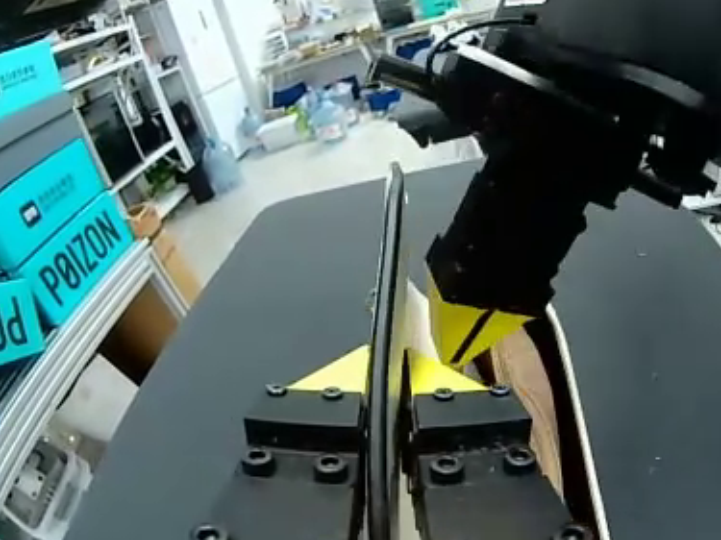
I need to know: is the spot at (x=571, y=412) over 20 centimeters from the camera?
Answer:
Yes
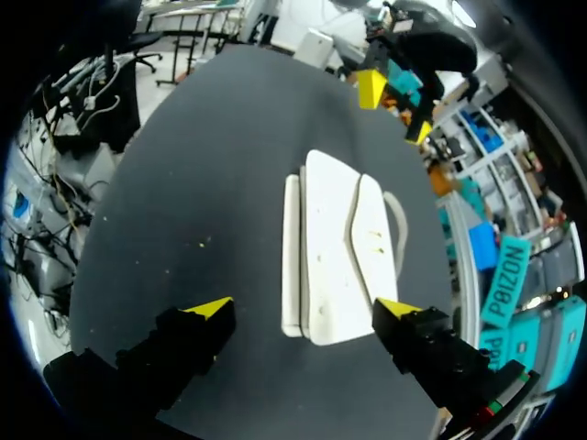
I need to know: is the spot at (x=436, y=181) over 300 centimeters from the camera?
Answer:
No
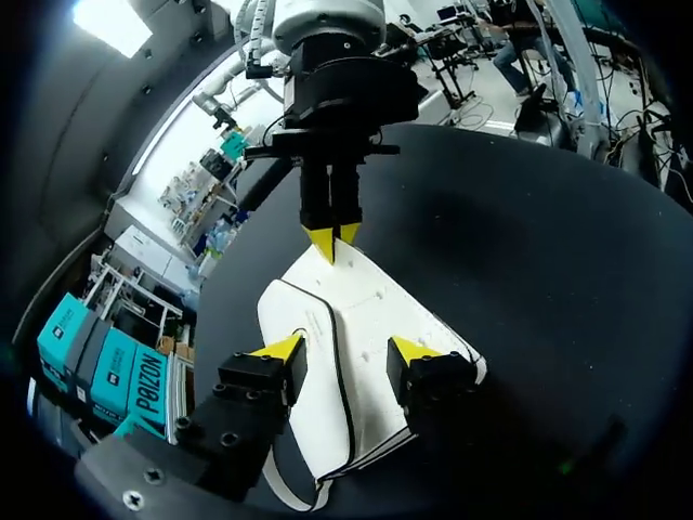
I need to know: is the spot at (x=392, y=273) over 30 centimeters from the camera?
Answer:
No
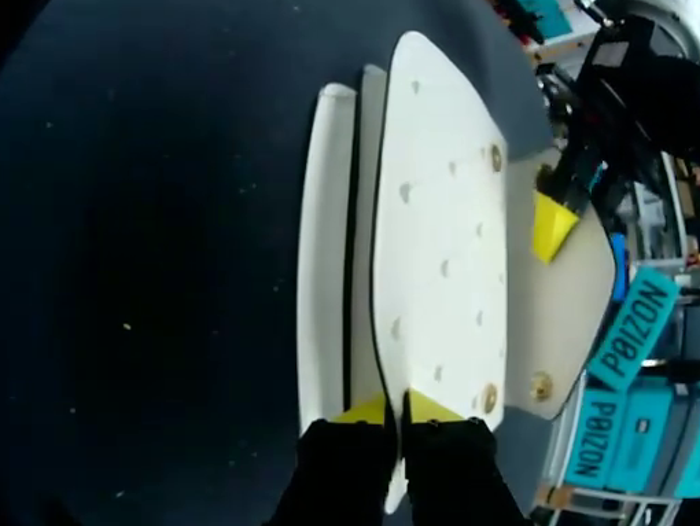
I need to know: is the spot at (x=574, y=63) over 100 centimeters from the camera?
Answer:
Yes
